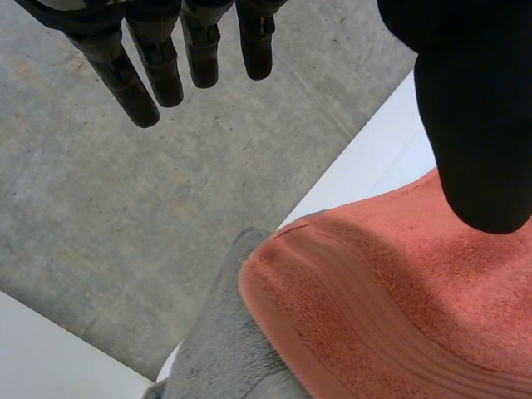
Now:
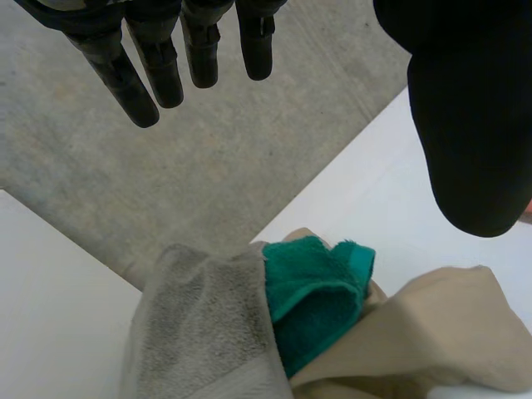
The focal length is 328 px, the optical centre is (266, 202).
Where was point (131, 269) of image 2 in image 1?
[94, 327]
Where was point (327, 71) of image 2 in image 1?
[298, 91]
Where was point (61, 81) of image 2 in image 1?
[1, 123]
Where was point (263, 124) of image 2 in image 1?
[233, 152]
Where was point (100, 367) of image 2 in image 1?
out of view
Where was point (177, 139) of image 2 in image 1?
[137, 176]
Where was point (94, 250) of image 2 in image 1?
[48, 310]
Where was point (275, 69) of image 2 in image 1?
[240, 93]
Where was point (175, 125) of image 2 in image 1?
[134, 162]
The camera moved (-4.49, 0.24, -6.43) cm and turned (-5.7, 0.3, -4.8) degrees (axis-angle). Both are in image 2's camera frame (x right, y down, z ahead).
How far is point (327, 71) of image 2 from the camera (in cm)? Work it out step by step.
Same point in image 1: (298, 91)
Lens distortion: small
Without the rotation = (298, 91) rotated by (5.7, -0.3, 4.8) degrees = (308, 57)
Shift in x = 308 - 327 = -19 px
Pixels from centre = 308 - 266 = 42 px
Depth = (focal length * move right - pixels from centre * move ahead) / shift = (328 * (-4.49) - 42 * (-6.43)) / (-19) = (-1472.72 - (-270.06)) / (-19) = -1202.66 / (-19) = 63.3 cm
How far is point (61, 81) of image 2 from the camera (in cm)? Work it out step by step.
Same point in image 1: (1, 123)
Lens distortion: small
Without the rotation = (1, 123) rotated by (5.7, -0.3, 4.8) degrees = (-2, 64)
Shift in x = -2 - 61 = -63 px
Pixels from centre = -2 - 266 = -268 px
Depth = (focal length * move right - pixels from centre * move ahead) / shift = (328 * (-4.49) - (-268) * (-6.43)) / (-63) = (-1472.72 - 1723.24) / (-63) = -3195.96 / (-63) = 50.7 cm
